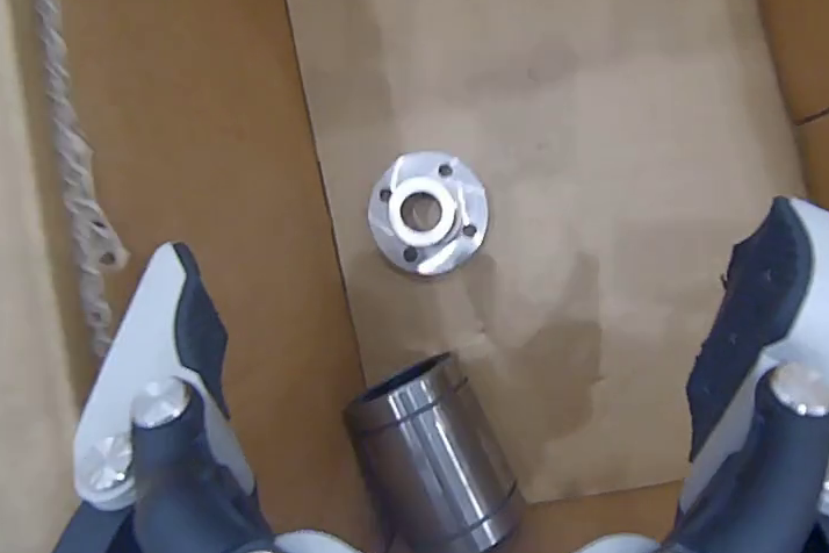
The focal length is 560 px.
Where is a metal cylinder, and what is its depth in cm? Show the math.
Pixel: (438, 472)
Edges: (376, 494), (494, 437)
Size in the image = √((494 - 376)² + (494 - 437)²) = 131 px
Actual size ≈ 5.1 cm
Depth = focal length × actual size / size in the image = 560 × 5.1 / 131 = 21.8 cm
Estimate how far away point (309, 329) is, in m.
0.214
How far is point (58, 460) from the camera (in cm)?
10.5
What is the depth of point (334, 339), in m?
0.235
